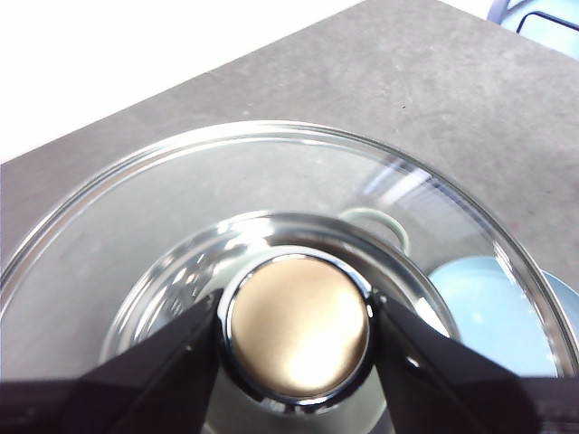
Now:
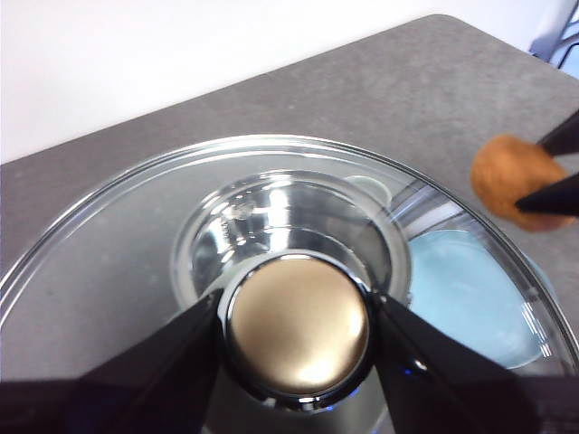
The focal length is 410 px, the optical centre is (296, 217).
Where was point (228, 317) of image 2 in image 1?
moved
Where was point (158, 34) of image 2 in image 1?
[59, 34]
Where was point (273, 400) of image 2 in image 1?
moved
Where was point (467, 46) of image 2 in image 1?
[437, 23]
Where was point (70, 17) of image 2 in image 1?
out of view
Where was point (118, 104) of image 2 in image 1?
[15, 131]
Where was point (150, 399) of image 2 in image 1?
on the gripper
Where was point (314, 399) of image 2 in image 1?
moved
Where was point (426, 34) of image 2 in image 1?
[389, 12]
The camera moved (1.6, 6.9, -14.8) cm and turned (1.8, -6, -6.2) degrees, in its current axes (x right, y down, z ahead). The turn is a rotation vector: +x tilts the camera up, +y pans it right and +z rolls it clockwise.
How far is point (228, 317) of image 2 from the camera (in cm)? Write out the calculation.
Same point in image 1: it moved, so can't triangulate
Depth by eye ≈ 11.0 cm
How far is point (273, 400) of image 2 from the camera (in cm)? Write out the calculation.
Same point in image 1: it moved, so can't triangulate
Depth by eye ≈ 10.2 cm
